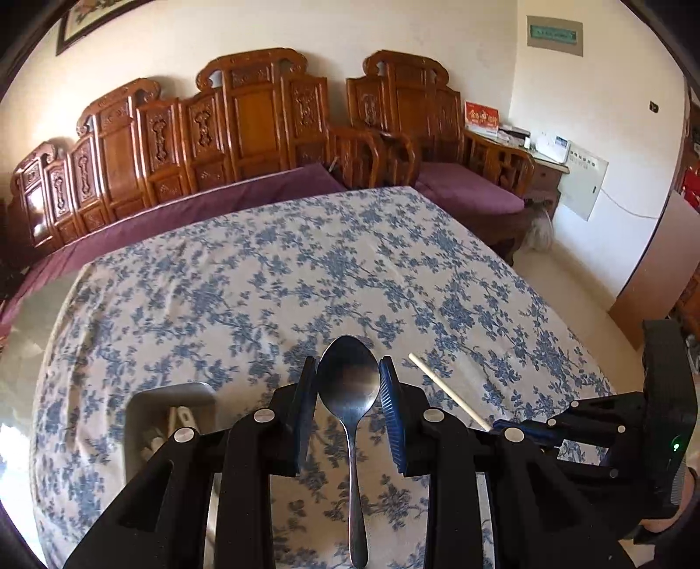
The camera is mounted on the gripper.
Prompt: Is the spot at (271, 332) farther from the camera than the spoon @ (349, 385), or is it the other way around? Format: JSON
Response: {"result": "spot at (271, 332)"}

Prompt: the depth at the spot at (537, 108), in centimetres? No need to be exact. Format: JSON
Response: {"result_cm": 112}

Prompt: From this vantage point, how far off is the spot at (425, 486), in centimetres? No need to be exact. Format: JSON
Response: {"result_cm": 21}

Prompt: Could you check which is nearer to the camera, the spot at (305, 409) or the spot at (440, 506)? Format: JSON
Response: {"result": "spot at (440, 506)"}

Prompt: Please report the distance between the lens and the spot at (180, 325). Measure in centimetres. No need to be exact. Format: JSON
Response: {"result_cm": 35}

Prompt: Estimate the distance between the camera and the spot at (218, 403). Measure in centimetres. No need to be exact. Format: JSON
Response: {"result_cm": 27}

